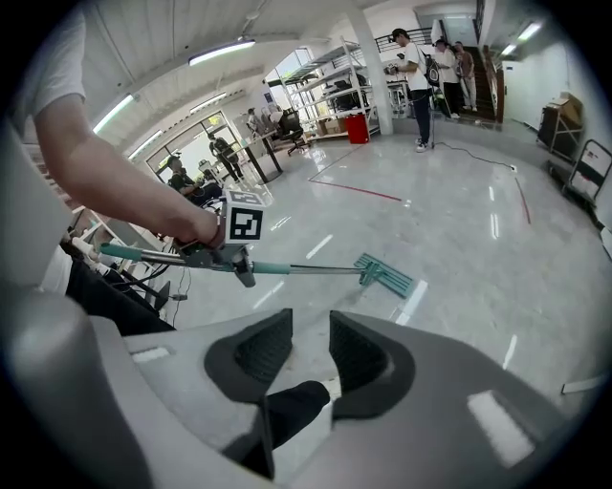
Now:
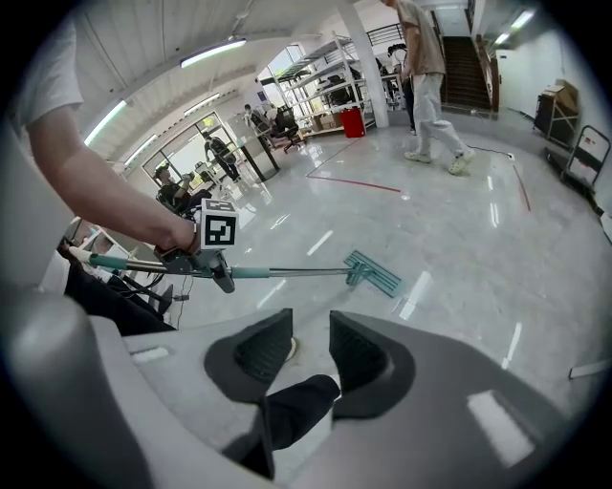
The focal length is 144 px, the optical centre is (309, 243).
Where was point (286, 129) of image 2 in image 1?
[291, 132]
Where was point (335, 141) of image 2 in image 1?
[338, 147]
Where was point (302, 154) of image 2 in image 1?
[306, 157]
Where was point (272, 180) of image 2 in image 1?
[274, 182]
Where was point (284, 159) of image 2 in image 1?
[287, 162]
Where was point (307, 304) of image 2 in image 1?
[302, 308]
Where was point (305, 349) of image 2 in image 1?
[298, 353]
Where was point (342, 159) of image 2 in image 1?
[345, 164]
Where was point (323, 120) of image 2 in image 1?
[328, 125]
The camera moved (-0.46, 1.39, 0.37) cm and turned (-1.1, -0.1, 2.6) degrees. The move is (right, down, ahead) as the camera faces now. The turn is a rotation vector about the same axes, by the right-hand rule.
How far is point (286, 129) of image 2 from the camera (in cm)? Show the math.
Same point in image 1: (291, 132)
Lens distortion: too large to triangulate
Estimated depth: about 274.2 cm
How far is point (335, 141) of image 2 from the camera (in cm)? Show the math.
Same point in image 1: (338, 147)
Lens distortion: too large to triangulate
Estimated depth: about 227.4 cm
